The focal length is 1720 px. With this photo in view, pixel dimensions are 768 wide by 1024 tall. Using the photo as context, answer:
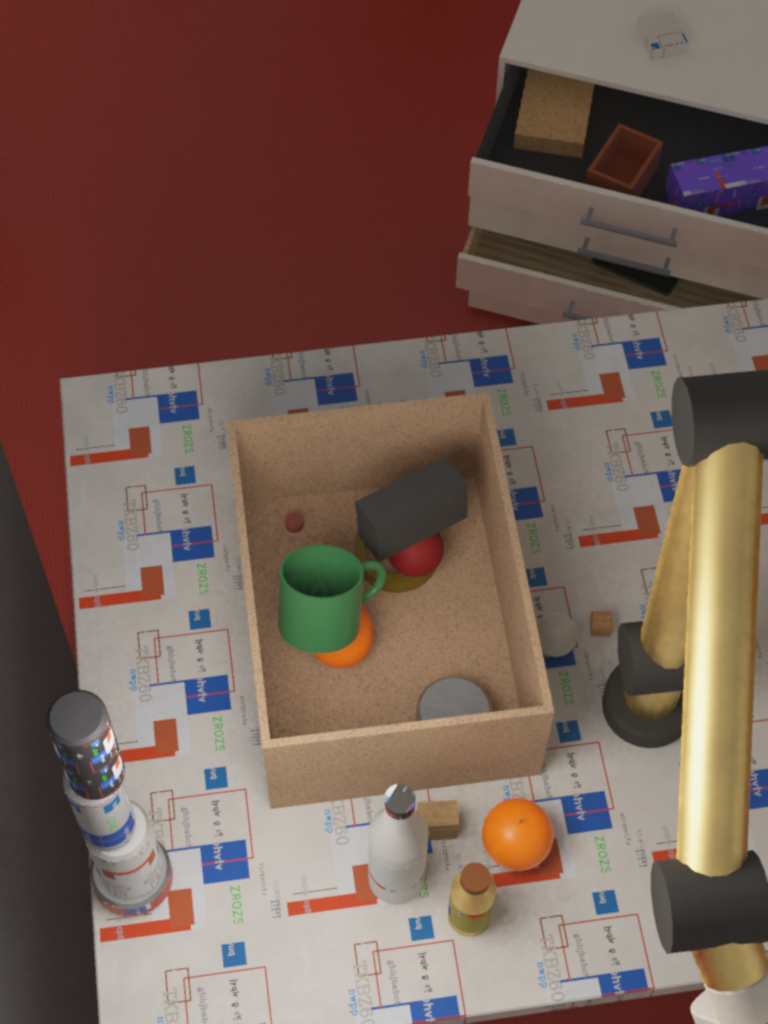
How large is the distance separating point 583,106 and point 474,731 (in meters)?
1.512

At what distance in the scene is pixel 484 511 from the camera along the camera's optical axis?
2.054 meters

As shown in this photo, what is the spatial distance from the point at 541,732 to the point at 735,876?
400 mm

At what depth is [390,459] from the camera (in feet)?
6.707

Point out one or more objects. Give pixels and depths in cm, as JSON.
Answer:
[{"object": "block", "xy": [440, 819], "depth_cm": 183.7}, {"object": "mug", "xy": [323, 614], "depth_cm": 182.9}]

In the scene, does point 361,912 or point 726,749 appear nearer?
point 726,749

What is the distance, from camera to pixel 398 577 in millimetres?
2006

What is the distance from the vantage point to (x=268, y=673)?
77.48 inches

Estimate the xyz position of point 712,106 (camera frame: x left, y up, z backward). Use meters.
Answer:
(-0.548, 0.676, -2.876)

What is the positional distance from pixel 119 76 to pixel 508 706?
82.55 inches

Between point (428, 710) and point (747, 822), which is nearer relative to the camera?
point (747, 822)

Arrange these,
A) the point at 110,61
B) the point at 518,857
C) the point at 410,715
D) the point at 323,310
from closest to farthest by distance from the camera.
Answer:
the point at 518,857, the point at 410,715, the point at 323,310, the point at 110,61

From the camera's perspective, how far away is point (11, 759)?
2.049 meters

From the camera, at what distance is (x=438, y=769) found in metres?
1.856

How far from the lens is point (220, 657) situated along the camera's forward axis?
1.981 m

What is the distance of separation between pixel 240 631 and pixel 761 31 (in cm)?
159.1

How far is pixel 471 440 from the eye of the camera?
80.03 inches

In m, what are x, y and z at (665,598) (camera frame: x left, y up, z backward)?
(-0.278, -0.085, -1.701)
